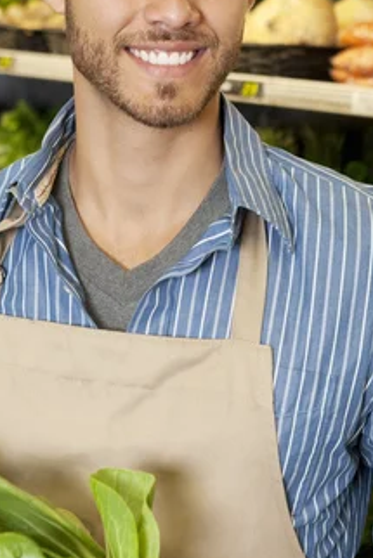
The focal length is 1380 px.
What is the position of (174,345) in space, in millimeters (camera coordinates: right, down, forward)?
(-17, 91, 1888)

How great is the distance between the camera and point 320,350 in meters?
1.88

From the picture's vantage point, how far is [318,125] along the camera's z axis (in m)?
4.06

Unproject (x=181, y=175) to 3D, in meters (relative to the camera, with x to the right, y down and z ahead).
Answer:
(-0.01, -0.15, 2.03)

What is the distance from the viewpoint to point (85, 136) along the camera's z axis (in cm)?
207

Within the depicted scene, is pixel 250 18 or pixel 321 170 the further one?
pixel 250 18

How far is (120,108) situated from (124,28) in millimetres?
117

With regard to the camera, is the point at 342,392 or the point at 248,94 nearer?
the point at 342,392

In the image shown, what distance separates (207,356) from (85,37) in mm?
479

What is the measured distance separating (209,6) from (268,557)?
75cm

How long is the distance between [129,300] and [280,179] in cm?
28

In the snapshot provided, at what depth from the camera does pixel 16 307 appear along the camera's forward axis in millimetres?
2023

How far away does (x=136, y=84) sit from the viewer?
1.90m

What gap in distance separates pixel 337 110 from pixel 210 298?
1.22m

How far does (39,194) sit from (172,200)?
0.20 m

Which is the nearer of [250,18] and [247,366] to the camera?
[247,366]

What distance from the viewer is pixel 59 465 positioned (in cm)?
191

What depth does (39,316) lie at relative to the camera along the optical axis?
2.00 meters

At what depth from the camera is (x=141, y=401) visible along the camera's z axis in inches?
74.5

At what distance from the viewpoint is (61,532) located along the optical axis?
5.21ft

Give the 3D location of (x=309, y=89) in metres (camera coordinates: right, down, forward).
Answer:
(0.28, -0.43, 3.13)
